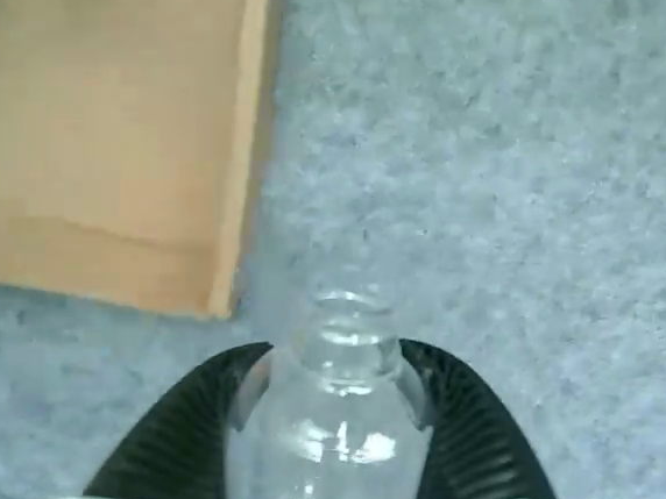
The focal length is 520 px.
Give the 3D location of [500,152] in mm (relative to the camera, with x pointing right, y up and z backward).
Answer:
(56, 33, -175)

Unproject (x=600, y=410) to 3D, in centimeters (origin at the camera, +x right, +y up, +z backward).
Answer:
(11.0, -6.6, -21.1)

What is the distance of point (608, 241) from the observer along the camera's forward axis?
0.184 m

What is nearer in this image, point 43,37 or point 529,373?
point 43,37

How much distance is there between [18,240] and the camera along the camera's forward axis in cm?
17.5

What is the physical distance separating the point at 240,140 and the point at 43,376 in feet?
0.484

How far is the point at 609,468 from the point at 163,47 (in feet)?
0.790

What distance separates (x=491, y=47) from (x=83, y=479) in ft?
0.801

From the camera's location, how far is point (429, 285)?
194 millimetres

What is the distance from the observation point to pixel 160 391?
0.718 ft

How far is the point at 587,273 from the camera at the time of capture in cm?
18.9

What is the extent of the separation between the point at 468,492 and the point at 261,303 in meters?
0.131

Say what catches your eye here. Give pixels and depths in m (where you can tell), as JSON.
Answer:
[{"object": "clear bottle", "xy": [326, 440]}, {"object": "cardboard box", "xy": [111, 126], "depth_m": 0.177}]

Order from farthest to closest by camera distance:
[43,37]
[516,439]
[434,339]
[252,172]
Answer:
1. [434,339]
2. [43,37]
3. [252,172]
4. [516,439]

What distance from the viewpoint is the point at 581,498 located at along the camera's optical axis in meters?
0.230

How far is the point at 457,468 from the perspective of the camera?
85mm

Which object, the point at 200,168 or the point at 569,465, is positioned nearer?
the point at 200,168

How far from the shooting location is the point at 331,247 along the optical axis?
0.191m
